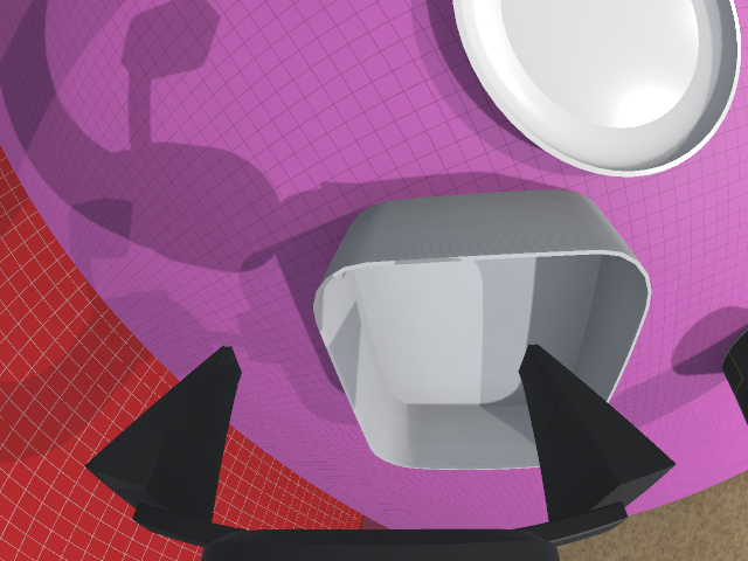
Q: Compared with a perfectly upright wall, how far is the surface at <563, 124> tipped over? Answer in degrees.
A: 72
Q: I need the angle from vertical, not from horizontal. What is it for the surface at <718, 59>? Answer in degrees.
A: 64
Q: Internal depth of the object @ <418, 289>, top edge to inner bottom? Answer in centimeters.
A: 5.7
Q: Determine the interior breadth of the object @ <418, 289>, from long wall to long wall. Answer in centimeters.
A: 14.6
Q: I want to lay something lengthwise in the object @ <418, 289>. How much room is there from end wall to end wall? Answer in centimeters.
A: 18.0
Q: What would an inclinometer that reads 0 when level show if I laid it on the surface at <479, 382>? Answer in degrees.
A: 0
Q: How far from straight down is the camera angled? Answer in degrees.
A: 38
